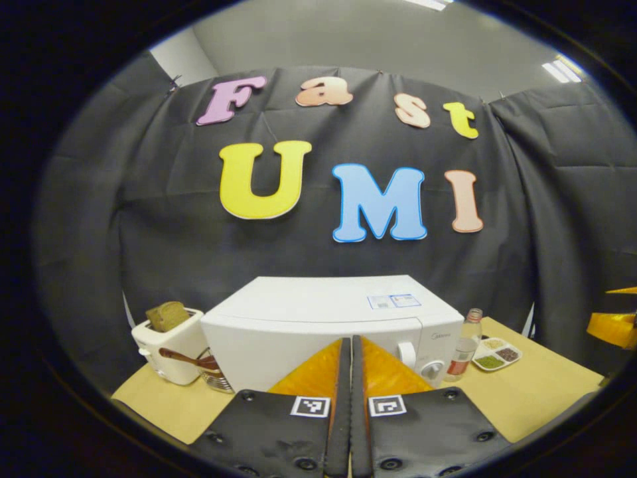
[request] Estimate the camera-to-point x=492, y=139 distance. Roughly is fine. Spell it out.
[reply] seventy-five centimetres
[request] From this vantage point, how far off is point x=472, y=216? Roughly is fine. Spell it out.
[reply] seventy-two centimetres
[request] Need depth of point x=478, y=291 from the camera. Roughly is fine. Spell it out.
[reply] sixty-nine centimetres
